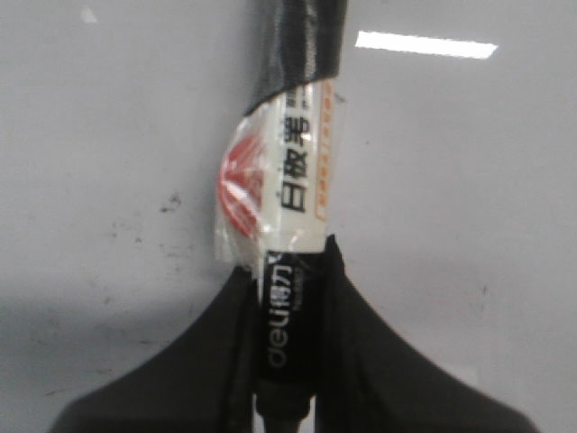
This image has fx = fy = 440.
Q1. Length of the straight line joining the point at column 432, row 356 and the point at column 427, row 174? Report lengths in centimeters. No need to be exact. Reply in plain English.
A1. I'd say 6 centimeters.

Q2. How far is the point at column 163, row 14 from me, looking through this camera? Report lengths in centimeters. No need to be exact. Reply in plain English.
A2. Estimated at 12 centimeters.

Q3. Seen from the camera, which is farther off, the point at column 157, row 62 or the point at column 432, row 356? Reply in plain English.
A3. The point at column 432, row 356 is further away.

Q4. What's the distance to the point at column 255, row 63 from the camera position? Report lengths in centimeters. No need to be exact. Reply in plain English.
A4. I'd estimate 12 centimeters.

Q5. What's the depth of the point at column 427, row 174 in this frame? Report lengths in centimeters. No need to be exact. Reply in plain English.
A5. I'd estimate 13 centimeters.

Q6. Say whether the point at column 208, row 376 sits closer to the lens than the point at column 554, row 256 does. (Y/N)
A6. Y

